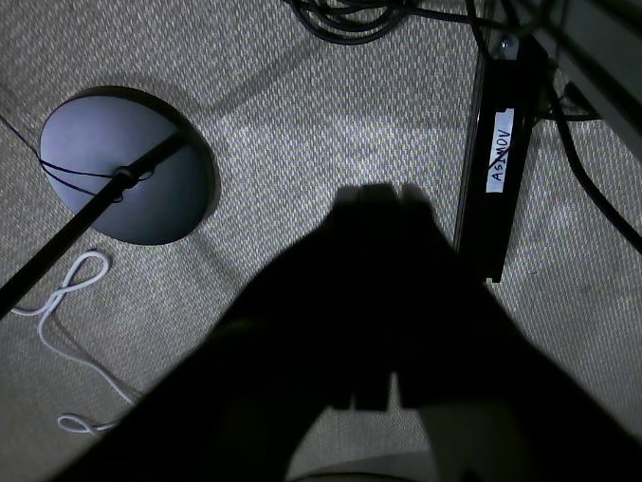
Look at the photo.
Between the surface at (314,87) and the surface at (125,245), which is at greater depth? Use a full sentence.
Ranking the surface at (314,87) and the surface at (125,245) by depth, the farther comes out as the surface at (125,245).

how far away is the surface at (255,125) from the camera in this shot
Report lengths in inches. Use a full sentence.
The image puts the surface at (255,125) at a depth of 13.9 inches.

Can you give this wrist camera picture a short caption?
Cables and equipment on carpet

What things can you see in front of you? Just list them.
Round base with pole, cables, white cord, labelled black object, carpet, dark gripper

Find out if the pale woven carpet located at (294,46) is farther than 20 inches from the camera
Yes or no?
no

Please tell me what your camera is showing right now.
My dark gripper is over a grey woven carpet, with a round base and pole on the left, a loose white cord, black cables, and a long black object with a handwritten label on the right.

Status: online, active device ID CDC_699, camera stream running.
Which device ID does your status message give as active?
CDC_699

